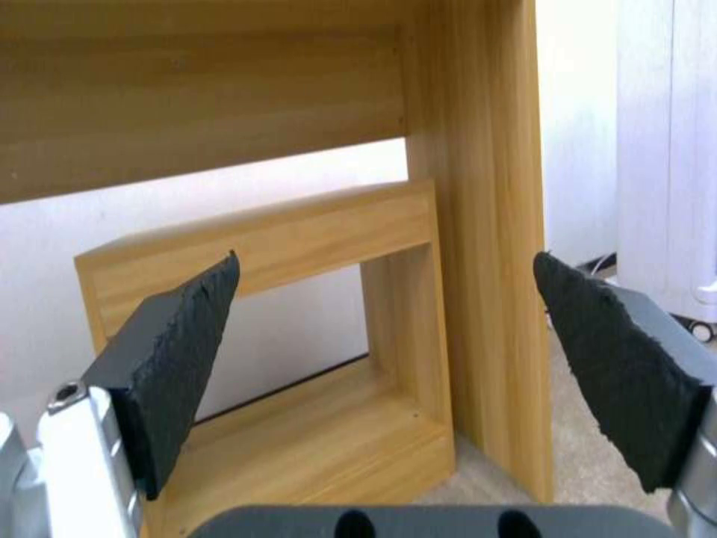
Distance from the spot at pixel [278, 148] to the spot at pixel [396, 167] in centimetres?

54.5 centimeters

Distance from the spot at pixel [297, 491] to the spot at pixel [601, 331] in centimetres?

72.4 centimeters

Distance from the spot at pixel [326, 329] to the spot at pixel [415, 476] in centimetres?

52.5 centimeters

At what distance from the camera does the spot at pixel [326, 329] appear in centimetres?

120.8 centimeters

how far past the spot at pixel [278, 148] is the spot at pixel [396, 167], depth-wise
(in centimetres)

44.9 centimeters

